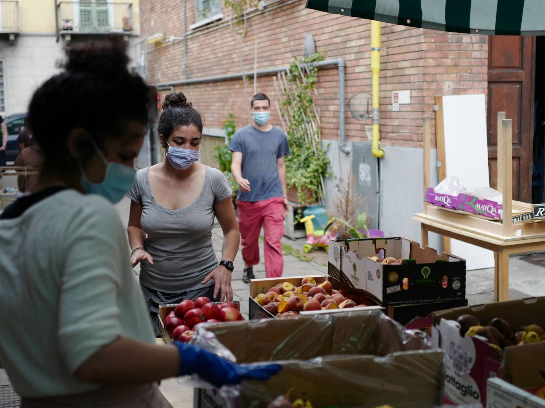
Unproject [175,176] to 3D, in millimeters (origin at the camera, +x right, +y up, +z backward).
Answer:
(-506, 143, -3194)

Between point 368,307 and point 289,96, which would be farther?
point 289,96

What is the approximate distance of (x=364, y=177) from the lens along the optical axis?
8.19 m

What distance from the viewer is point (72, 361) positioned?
1269 millimetres

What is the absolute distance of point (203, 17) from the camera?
14.0 m

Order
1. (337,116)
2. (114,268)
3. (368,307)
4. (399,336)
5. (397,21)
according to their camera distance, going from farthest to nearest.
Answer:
(337,116), (397,21), (368,307), (399,336), (114,268)

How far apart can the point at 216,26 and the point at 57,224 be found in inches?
490

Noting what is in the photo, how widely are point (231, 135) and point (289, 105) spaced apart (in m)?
2.11

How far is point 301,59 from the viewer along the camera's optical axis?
9434 millimetres

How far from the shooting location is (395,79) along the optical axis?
7.35 m

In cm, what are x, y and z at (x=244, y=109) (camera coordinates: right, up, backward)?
(-56, 188, -1210)

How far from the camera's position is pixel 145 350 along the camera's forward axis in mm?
1373

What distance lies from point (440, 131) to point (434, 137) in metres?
0.29

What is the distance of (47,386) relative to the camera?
139 cm

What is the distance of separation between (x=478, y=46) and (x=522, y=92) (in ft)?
2.70

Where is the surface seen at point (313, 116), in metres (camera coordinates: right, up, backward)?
(0.64, 1.36, -9.47)

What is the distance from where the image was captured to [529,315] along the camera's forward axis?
8.05 feet

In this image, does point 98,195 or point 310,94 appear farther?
point 310,94

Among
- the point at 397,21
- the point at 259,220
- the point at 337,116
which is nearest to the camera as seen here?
the point at 397,21

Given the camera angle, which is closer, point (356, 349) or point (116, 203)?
point (116, 203)

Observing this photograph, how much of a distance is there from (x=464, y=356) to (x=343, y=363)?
53 cm

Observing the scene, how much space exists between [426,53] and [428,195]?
7.47 feet

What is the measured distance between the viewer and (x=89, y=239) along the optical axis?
4.27 ft
